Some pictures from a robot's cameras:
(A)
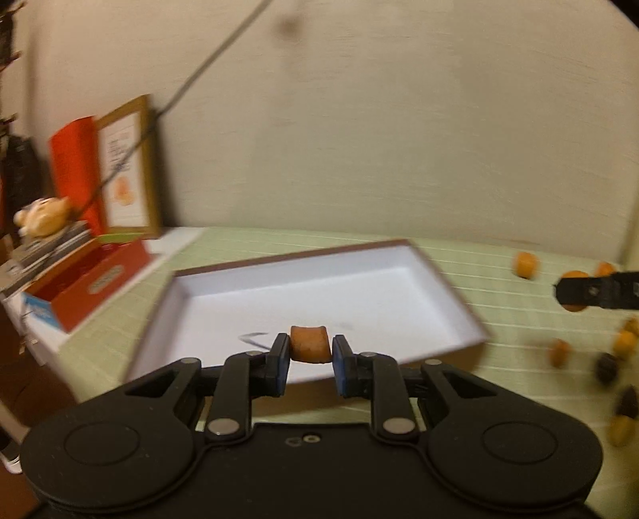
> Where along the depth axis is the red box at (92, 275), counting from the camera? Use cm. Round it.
39
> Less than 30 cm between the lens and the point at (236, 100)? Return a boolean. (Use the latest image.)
False
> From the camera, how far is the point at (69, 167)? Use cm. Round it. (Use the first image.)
62
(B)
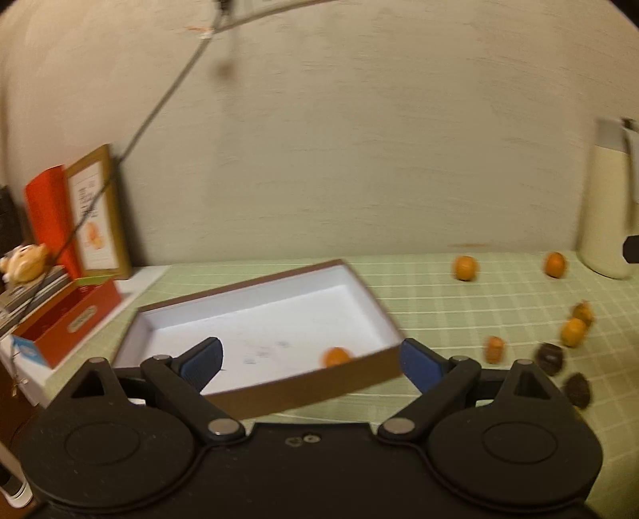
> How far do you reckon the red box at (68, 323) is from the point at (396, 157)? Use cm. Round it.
66
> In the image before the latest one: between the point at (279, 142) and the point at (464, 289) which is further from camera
point at (279, 142)
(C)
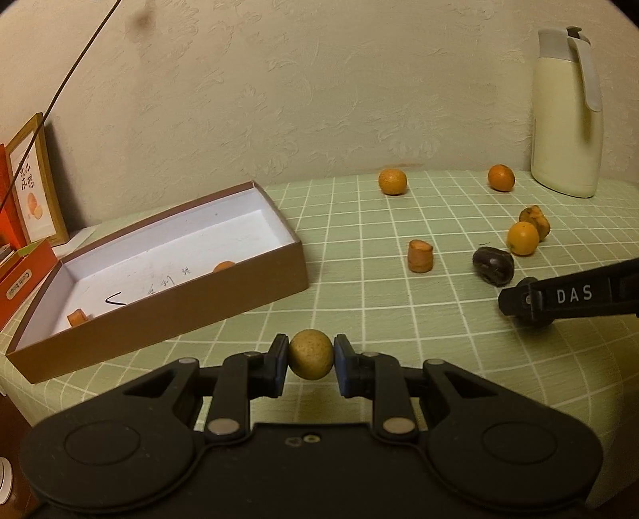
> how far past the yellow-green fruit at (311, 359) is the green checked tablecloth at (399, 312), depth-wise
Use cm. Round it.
8
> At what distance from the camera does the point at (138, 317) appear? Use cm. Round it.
21
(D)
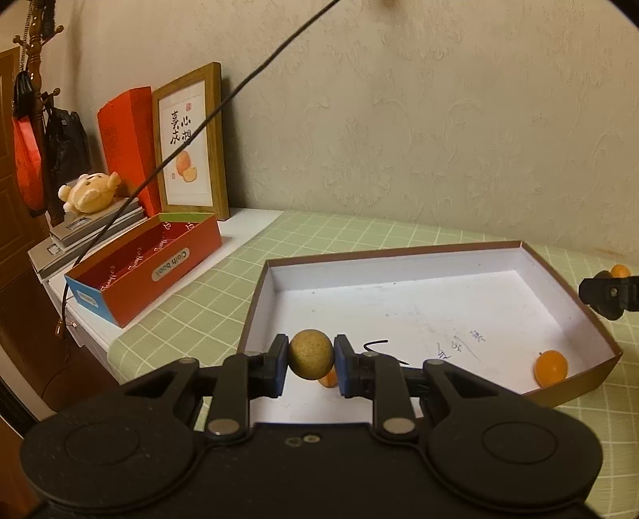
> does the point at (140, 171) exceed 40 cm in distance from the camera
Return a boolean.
True
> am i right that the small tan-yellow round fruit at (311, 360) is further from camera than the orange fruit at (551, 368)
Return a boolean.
False
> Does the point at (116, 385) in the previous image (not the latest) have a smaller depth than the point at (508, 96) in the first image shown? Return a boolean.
True
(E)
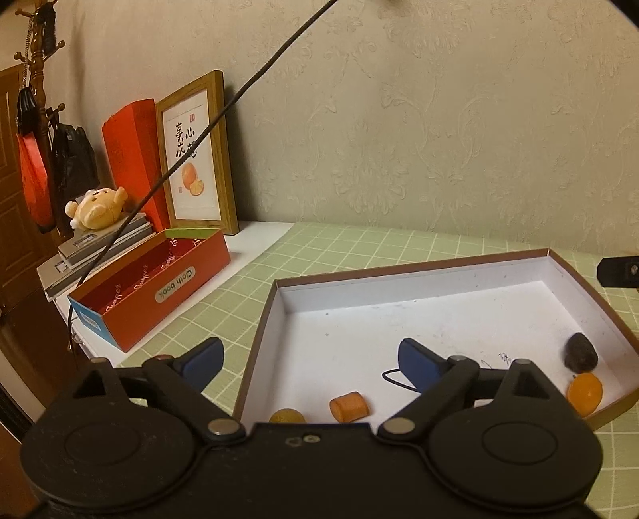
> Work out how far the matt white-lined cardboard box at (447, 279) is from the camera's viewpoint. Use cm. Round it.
30
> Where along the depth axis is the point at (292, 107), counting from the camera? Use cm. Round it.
48
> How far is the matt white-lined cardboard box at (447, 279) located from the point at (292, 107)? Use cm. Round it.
40
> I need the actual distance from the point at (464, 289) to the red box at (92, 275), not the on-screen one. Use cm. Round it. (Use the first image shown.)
56
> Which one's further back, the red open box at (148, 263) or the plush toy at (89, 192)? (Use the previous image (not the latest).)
plush toy
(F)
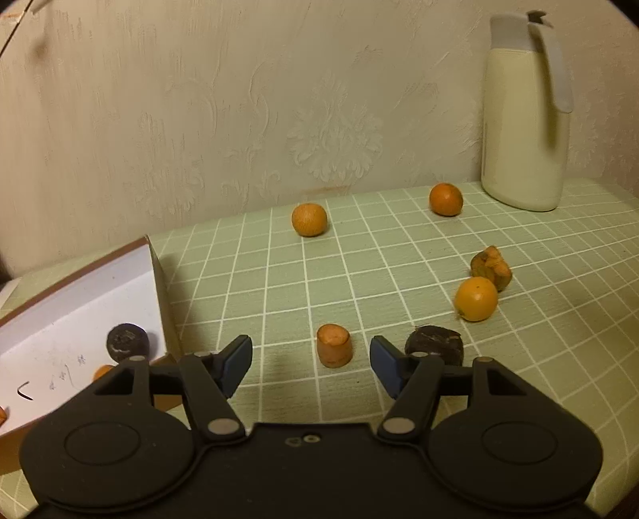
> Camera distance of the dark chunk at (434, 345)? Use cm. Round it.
16
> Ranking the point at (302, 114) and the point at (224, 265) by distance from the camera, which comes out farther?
point at (302, 114)
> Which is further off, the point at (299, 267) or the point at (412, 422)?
point at (299, 267)
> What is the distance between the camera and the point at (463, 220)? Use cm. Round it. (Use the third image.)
31
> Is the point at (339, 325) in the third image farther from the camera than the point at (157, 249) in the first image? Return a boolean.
False
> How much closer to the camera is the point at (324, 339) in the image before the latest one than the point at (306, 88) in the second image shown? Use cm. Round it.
16
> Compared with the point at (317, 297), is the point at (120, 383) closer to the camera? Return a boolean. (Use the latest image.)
True
